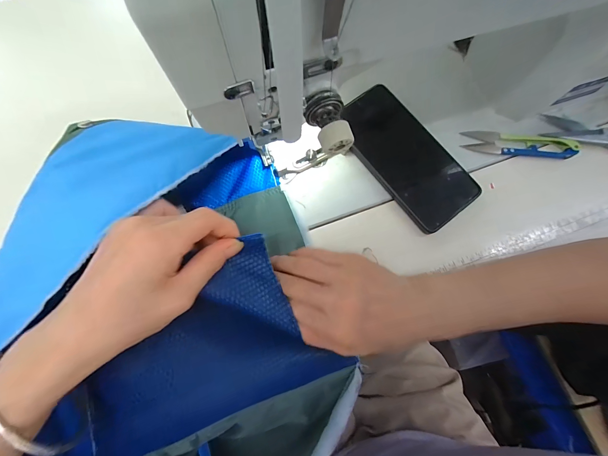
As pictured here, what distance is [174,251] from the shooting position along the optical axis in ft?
0.554

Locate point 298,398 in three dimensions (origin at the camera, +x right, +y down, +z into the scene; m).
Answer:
(-0.005, 0.152, 0.244)

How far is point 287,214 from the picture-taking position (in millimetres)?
275

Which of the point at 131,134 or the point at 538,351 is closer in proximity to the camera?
the point at 131,134

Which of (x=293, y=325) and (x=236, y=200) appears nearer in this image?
(x=293, y=325)

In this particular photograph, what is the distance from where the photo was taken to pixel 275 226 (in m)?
0.272

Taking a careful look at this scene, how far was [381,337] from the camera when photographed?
21.1 centimetres

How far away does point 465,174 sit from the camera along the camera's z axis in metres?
0.284

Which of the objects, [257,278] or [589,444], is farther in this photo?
[589,444]

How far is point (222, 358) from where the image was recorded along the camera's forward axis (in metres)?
0.238

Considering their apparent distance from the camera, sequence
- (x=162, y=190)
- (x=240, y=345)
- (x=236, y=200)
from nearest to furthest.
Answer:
(x=162, y=190) < (x=240, y=345) < (x=236, y=200)

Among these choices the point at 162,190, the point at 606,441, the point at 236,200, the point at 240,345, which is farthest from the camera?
the point at 606,441

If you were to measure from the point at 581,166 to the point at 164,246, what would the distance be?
478mm

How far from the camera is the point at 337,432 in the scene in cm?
22.2

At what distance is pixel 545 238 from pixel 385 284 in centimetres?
20.3

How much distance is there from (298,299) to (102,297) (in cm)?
13.1

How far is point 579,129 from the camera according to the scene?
0.978 feet

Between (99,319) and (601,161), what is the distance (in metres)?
0.510

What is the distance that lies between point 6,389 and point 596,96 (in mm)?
542

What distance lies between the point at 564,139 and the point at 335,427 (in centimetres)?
37.7

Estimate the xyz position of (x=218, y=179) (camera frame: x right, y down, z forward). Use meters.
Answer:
(-0.089, -0.050, 0.283)

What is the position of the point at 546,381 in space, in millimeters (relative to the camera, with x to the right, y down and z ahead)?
(420, 266, 474)

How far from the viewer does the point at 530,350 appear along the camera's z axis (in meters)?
0.478
